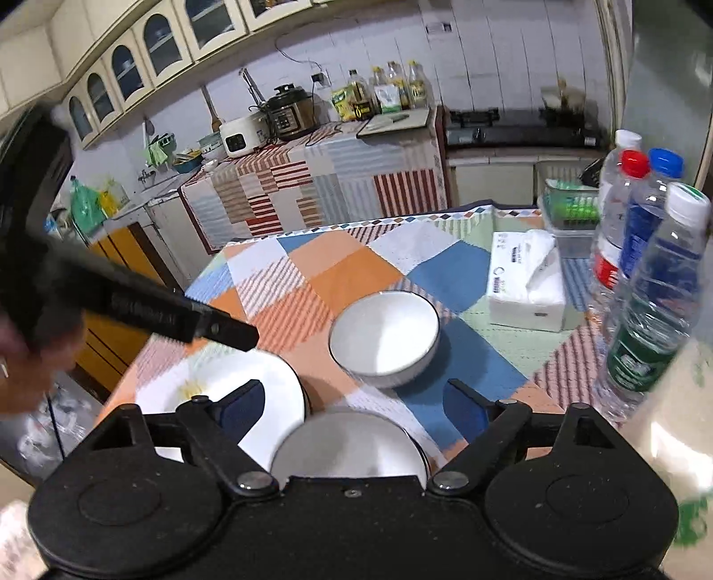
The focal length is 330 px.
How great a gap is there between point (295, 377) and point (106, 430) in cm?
27.7

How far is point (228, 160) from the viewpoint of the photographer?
1.553 meters

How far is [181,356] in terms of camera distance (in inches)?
20.22

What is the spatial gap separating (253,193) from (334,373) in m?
1.315

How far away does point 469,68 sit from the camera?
3.819ft

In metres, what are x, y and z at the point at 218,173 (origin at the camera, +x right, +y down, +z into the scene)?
(-0.646, -0.666, 1.428)

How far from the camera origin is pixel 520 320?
348 millimetres

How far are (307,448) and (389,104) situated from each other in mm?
1519

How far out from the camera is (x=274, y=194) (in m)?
1.442

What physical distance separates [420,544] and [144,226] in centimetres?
230.1

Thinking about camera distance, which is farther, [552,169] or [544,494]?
[552,169]

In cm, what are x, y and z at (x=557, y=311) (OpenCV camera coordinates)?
(23.0, 0.1, 31.7)

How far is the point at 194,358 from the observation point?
1.636ft

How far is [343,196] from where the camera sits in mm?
1378

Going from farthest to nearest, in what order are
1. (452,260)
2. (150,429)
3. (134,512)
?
1. (452,260)
2. (150,429)
3. (134,512)

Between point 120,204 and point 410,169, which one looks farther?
point 120,204

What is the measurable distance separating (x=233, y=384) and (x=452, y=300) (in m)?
0.302

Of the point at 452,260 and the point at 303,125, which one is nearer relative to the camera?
the point at 452,260

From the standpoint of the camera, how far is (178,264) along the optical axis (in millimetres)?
1970

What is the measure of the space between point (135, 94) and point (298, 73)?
3.187 feet

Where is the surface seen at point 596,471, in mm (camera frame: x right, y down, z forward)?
(53, 35, 50)

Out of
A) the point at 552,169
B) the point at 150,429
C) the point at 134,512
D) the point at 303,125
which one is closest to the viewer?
the point at 134,512

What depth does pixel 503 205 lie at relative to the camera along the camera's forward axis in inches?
22.02
